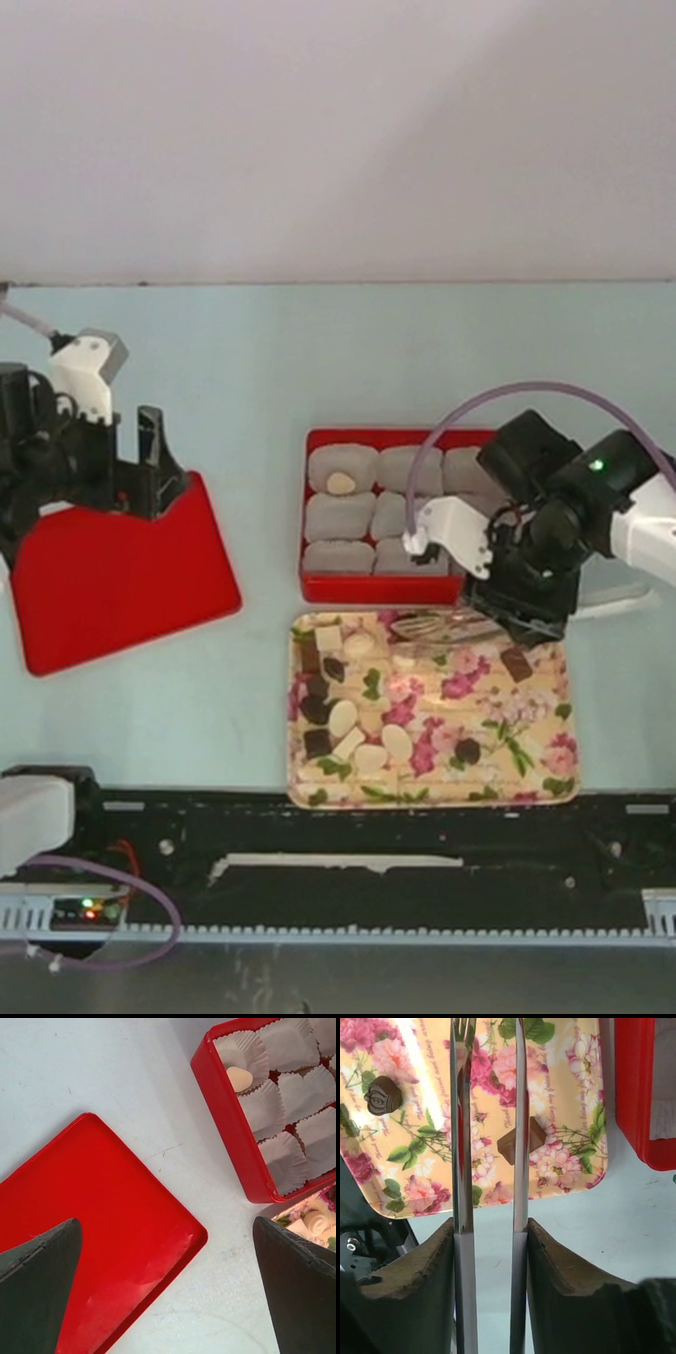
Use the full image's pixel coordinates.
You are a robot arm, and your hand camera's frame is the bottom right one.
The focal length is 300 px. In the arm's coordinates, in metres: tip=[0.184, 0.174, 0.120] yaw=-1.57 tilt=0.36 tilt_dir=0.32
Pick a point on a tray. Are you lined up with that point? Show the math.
Tray: at (424, 1144)
Where the gripper would land: (506, 1145)
Gap right in the image ~ -0.071 m
Gap up in the image ~ -0.008 m
Image right, in the arm's axes = (cos(yaw), sin(yaw)) = (cos(-1.57), sin(-1.57)) = (0.001, -1.000)
Image up, in the arm's axes = (-sin(yaw), cos(yaw)) = (1.000, 0.001)
Move = gap right * image right + gap up * image up = -0.071 * (0.001, -1.000) + (-0.008) * (1.000, 0.001) = (-0.008, 0.071) m
Target = tip + move = (0.184, 0.174) + (-0.008, 0.071) = (0.176, 0.245) m
Length of the move = sqrt((-0.008)**2 + 0.071**2) = 0.071 m
Lined up (within 0.02 m)? 0.071 >= 0.02, so no
